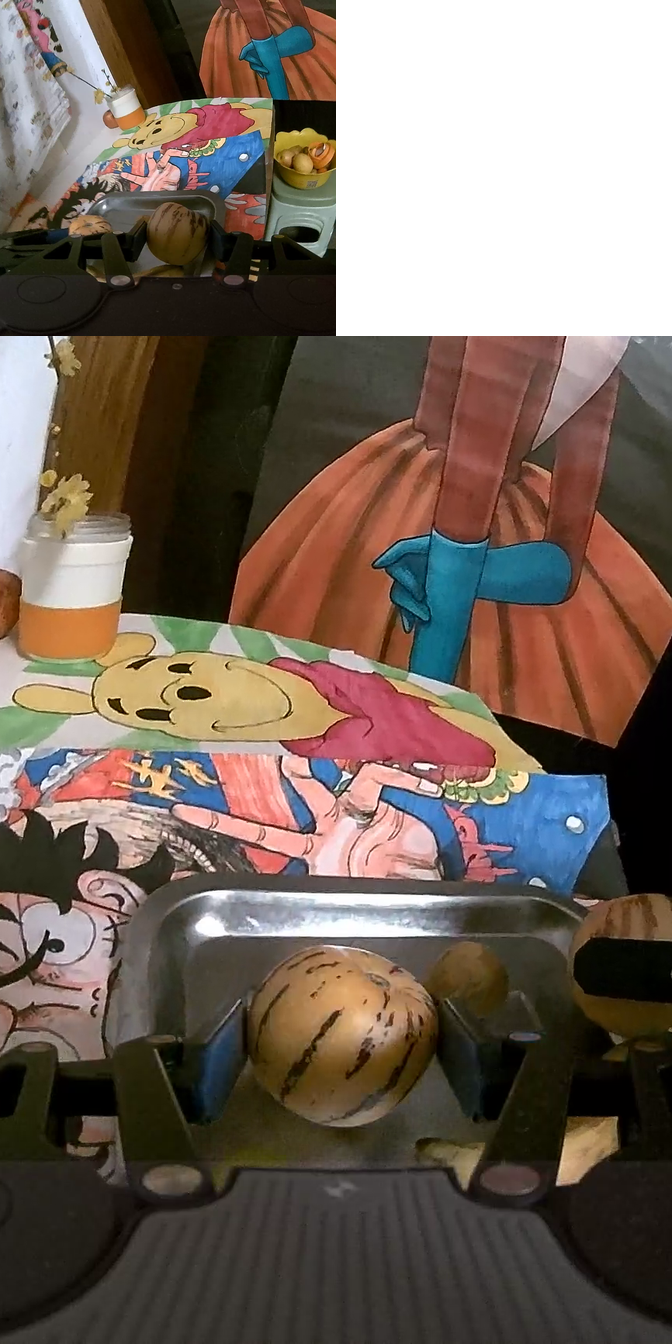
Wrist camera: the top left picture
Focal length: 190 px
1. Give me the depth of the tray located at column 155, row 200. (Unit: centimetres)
Looks like 24 centimetres.
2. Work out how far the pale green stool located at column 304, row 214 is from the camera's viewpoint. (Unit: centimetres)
Depth: 45 centimetres.
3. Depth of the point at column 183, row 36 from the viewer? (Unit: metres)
0.55 metres or so.
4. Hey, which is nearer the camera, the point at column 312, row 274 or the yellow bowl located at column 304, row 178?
It's the point at column 312, row 274.
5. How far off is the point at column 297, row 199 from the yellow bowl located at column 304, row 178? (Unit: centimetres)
8 centimetres
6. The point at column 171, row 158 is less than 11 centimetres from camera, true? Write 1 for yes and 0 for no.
0
